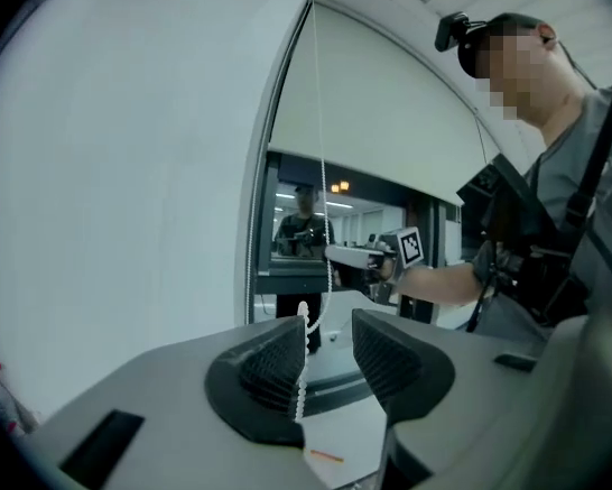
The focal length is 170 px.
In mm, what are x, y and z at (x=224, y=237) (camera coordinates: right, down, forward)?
(-114, -10, 228)

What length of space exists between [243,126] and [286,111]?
315mm

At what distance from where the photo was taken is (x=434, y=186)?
0.670 metres

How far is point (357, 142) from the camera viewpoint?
1.717 feet

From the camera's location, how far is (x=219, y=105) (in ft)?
0.686

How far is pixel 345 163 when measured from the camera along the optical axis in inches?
20.19

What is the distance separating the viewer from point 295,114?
1.482ft

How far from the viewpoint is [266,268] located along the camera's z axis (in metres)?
0.533

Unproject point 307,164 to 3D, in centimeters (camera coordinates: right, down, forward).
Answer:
(0.2, -25.8, 50.5)

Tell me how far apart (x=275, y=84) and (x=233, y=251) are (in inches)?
22.76

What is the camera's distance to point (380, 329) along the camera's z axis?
79 millimetres

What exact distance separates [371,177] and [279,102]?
0.413m

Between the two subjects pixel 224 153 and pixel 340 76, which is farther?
pixel 340 76

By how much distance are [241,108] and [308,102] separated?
0.367 metres

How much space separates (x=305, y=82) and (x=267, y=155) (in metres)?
0.315

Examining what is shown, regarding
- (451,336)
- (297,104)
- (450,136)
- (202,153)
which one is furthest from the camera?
(450,136)

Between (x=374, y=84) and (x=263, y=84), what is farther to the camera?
(x=374, y=84)

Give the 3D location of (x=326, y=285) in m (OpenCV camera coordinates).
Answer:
(0.074, 0.148, 0.605)

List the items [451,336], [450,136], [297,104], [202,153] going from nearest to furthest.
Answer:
[451,336] < [202,153] < [297,104] < [450,136]

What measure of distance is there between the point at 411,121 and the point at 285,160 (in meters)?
0.694

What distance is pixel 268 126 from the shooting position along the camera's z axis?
0.444 metres

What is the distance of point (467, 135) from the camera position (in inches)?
33.42

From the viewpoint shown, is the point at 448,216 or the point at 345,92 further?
the point at 448,216
